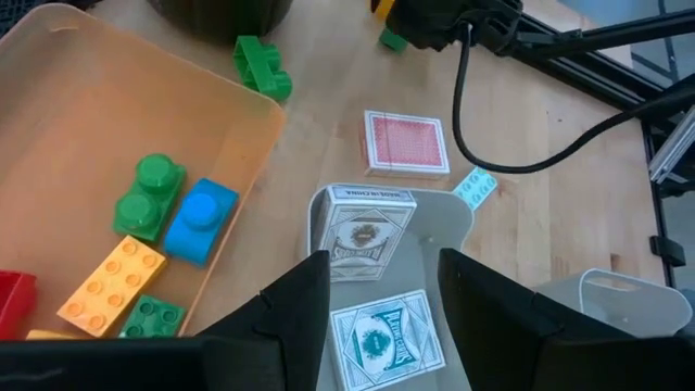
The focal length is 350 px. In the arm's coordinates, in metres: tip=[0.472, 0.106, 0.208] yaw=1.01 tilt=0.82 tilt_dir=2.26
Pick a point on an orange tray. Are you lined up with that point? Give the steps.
Orange tray: pixel (65, 98)
Going straight down, the gripper lands at: (283, 319)
Offset right in the picture ≈ -0.195 m
Offset up in the picture ≈ 0.167 m
Picture right, in the arm's axes = (cos(yaw), sin(yaw)) = (cos(1.01), sin(1.01)) = (0.532, 0.847)
Picture up, in the arm's axes = (-sin(yaw), cos(yaw)) = (-0.847, 0.532)
Move = offset right × picture right + offset up × picture up = -0.195 × (0.532, 0.847) + 0.167 × (-0.847, 0.532) = (-0.245, -0.076) m
New position = tip + move = (0.472, 0.106) + (-0.245, -0.076) = (0.227, 0.030) m
Distance to move = √((-0.245)² + (-0.076)²) = 0.257 m
Lined up (within 0.02 m)? 0.257 ≥ 0.02, so no
